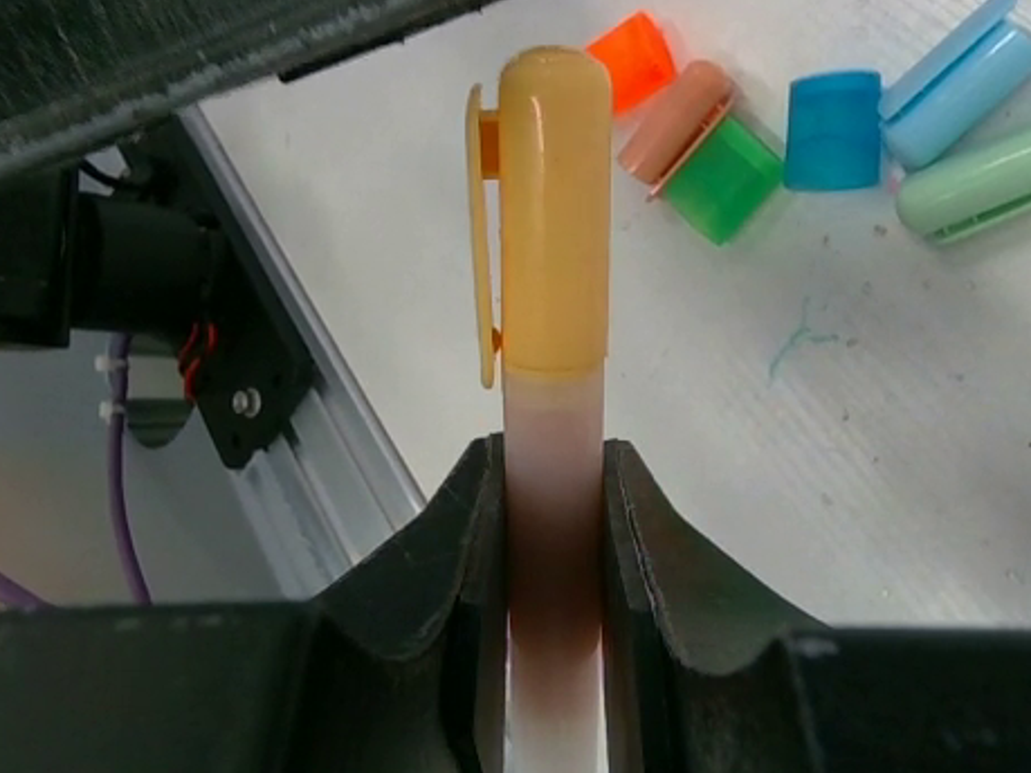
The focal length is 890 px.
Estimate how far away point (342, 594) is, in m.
0.082
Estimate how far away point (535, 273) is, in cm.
11.0
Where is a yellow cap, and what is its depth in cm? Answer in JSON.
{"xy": [542, 144], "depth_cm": 10.5}
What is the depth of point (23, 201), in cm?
33.0
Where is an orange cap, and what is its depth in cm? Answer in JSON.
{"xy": [683, 115], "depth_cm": 26.2}
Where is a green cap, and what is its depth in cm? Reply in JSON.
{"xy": [978, 189], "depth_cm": 20.9}
